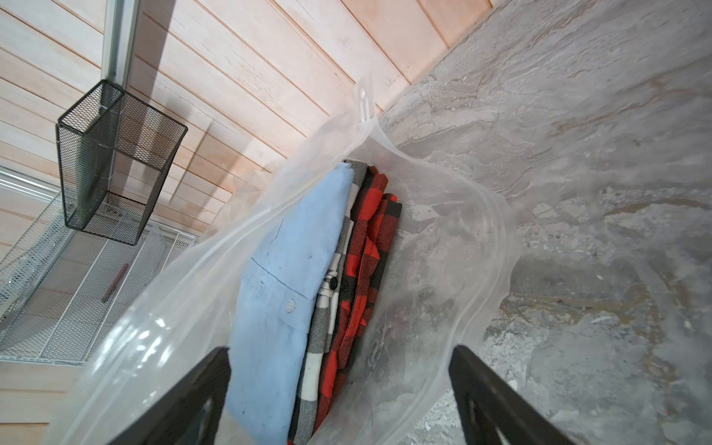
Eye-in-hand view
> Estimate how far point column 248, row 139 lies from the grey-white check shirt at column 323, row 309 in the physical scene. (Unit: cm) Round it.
42cm
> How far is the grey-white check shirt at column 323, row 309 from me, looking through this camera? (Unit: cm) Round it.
24cm
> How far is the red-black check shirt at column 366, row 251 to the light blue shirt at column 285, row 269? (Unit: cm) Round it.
9cm
